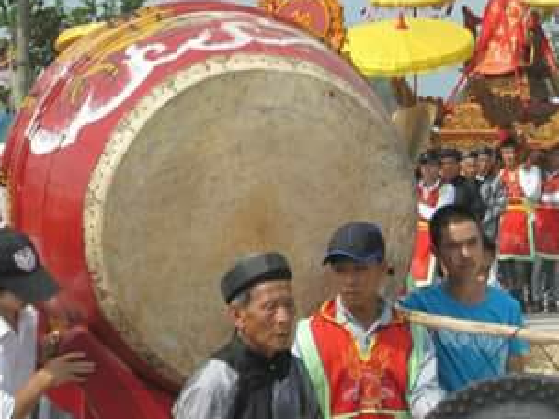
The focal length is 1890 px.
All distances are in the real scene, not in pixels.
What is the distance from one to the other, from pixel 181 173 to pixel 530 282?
46.3 feet

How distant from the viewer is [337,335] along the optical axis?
19.0 ft

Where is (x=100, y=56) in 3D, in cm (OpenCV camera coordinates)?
(-63, -54, 661)

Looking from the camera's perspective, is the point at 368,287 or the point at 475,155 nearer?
the point at 368,287

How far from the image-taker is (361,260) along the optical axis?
5672mm

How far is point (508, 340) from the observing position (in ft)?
20.9

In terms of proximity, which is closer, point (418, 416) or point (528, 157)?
point (418, 416)

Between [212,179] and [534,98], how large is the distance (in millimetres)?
16099

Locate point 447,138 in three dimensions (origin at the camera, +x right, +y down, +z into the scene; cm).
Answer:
(194, -82, 2188)

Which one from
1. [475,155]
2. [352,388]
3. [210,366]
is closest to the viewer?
[210,366]

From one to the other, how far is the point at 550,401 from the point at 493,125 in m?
16.7

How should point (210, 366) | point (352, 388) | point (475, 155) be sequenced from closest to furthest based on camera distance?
point (210, 366) < point (352, 388) < point (475, 155)

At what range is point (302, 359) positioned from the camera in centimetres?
577

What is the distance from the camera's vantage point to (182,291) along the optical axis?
614cm

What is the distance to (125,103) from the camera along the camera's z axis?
625 centimetres

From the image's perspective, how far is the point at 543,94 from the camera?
22097mm

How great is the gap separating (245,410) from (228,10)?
223 centimetres

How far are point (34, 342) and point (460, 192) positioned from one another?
11.6m

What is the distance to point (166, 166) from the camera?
242 inches

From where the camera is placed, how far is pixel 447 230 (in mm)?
6259

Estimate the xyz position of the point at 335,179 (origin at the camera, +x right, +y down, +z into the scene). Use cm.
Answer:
(19, -10, 630)

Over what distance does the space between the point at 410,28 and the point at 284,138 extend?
455 inches

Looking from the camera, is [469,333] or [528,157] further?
[528,157]
